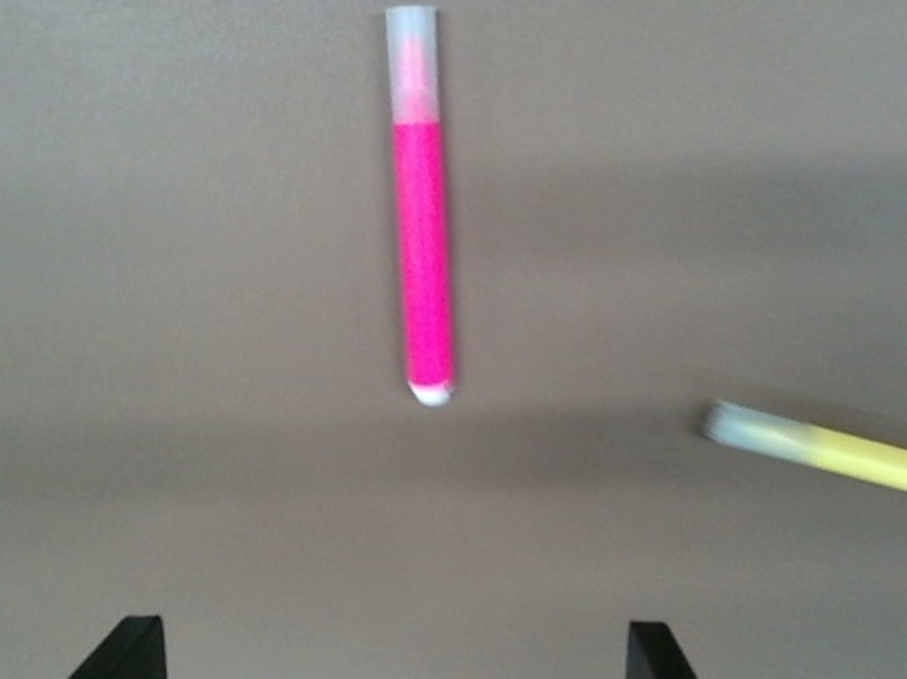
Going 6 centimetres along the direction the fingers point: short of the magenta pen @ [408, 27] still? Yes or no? yes
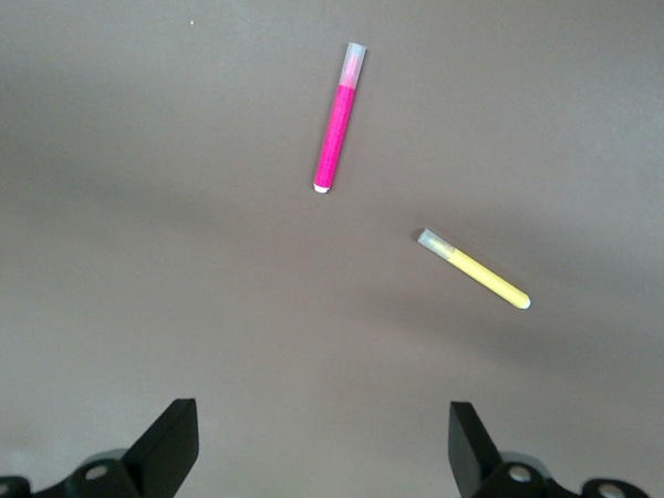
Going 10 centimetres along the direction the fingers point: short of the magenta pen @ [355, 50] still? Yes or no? yes
